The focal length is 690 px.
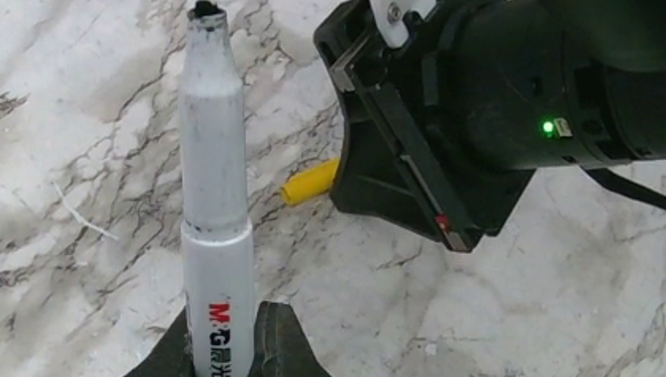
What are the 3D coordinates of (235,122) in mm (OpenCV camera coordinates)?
(-12, -8, 85)

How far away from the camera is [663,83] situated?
18.5 centimetres

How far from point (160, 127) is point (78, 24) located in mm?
74

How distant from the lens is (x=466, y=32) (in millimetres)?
230

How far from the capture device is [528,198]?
1.240 feet

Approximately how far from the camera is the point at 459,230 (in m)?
0.25

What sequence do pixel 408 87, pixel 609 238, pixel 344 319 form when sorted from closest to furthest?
pixel 408 87 < pixel 344 319 < pixel 609 238

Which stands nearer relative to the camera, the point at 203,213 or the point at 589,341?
the point at 203,213

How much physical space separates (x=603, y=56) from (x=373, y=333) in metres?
0.19

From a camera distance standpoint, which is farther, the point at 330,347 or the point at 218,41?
the point at 330,347

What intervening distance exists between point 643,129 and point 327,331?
0.17 meters

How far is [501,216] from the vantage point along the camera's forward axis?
264 mm

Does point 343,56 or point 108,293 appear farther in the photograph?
point 108,293

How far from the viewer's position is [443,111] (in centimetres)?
23.2

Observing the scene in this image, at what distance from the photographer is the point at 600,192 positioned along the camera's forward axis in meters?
0.39

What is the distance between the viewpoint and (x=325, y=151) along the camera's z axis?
0.36 metres

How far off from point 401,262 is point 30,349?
17.8 centimetres

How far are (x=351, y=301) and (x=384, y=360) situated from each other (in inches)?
1.24

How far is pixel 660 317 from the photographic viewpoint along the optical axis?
1.202 feet

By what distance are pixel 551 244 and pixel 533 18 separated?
0.18 metres

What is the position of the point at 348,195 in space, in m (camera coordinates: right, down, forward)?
(0.006, 0.004, 0.328)

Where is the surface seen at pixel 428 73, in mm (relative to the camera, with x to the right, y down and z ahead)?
(30, -36, 226)

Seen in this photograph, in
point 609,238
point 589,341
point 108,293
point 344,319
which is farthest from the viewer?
point 609,238
